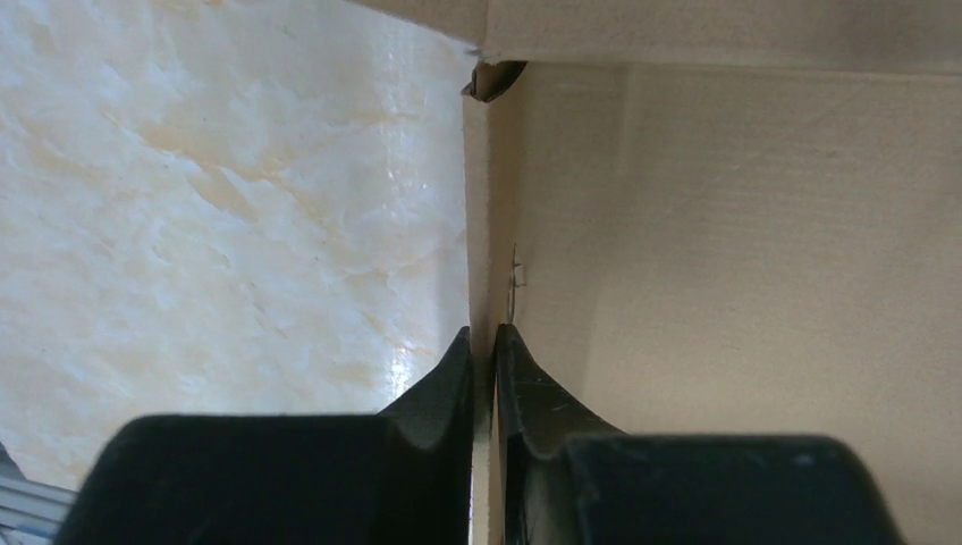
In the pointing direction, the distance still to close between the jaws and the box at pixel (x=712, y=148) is 0.04 meters.
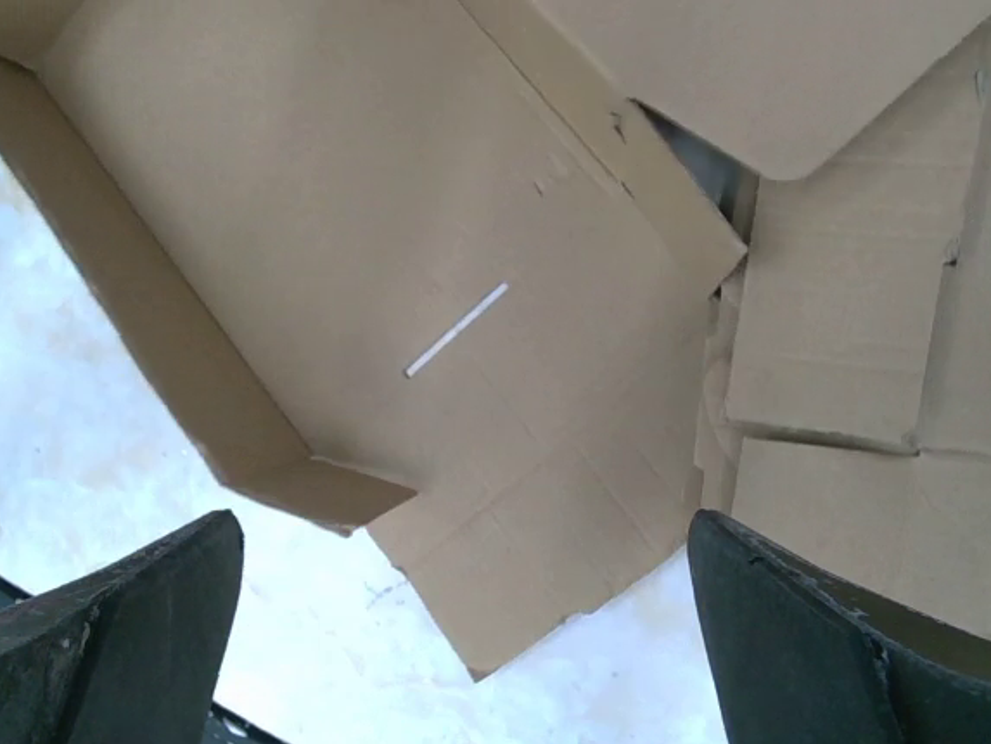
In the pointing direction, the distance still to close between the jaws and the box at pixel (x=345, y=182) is 0.22 meters.
